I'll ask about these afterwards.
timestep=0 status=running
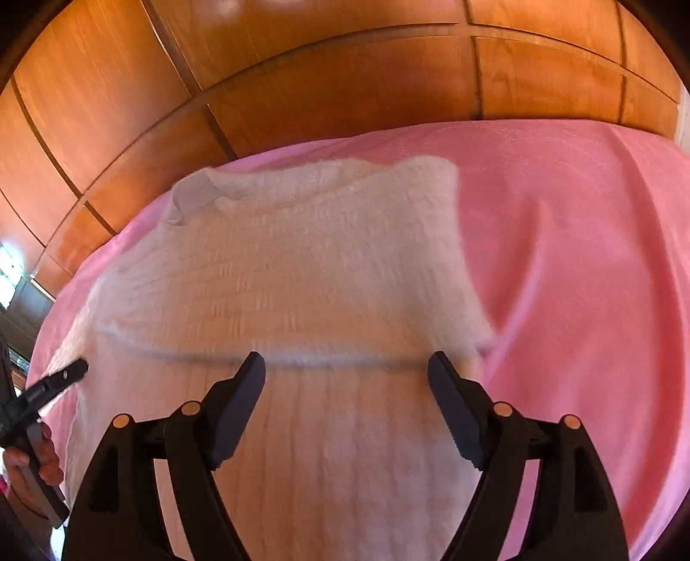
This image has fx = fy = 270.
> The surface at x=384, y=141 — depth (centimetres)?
26.1 centimetres
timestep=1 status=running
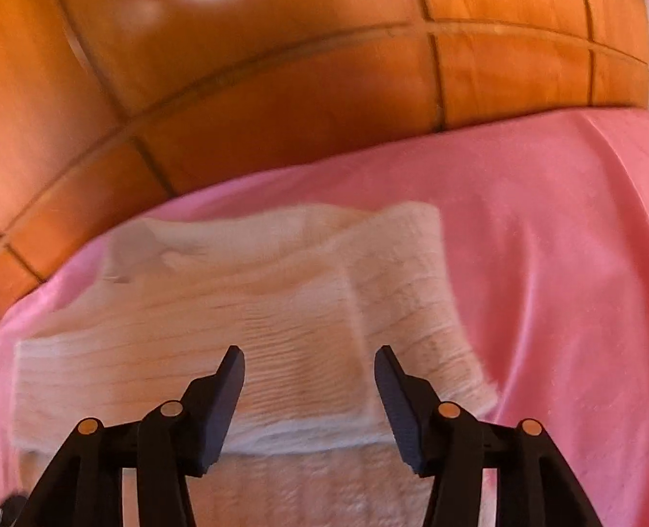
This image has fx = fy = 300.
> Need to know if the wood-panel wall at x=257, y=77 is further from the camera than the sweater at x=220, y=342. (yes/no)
yes
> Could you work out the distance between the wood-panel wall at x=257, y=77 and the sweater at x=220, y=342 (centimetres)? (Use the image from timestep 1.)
31.3 centimetres
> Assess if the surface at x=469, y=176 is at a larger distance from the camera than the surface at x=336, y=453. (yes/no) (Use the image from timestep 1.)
yes
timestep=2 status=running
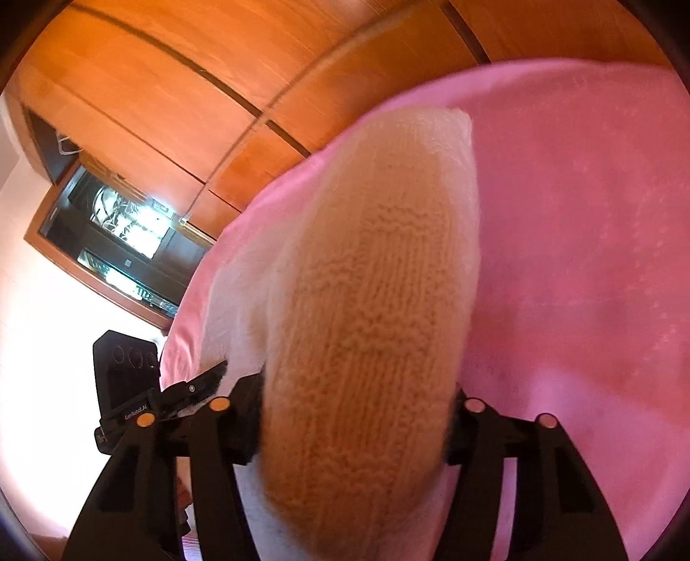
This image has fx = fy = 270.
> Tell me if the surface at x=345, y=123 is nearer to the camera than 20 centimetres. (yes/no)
no
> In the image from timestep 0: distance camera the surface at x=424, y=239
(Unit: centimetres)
15.0 centimetres
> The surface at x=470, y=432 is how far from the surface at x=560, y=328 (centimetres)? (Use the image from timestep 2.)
6.8 centimetres
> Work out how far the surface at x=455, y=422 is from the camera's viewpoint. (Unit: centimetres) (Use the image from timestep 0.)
7.9 centimetres
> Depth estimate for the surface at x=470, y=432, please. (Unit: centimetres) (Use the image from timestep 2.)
7.0 centimetres
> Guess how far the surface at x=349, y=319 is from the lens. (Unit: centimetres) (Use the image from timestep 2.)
8.0 centimetres
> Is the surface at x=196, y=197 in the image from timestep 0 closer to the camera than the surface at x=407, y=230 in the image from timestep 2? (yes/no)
no
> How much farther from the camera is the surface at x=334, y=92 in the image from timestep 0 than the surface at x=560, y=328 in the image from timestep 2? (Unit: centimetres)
21.5 centimetres
